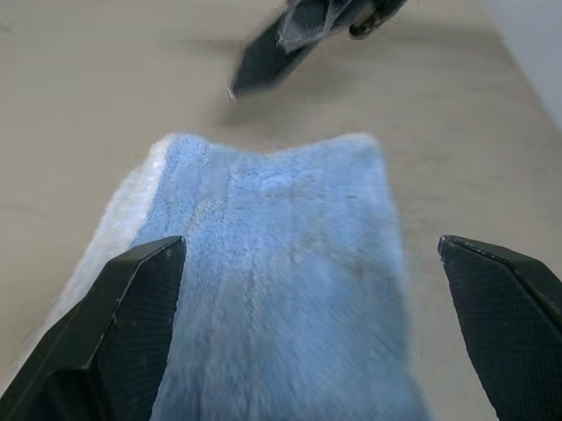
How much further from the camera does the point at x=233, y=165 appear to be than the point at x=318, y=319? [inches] About 2.2 inches
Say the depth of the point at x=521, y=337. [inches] About 2.8 inches
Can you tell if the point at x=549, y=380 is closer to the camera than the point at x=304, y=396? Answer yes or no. Yes
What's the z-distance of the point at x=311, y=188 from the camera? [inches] About 6.6 inches
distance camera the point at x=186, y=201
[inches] About 6.0 inches
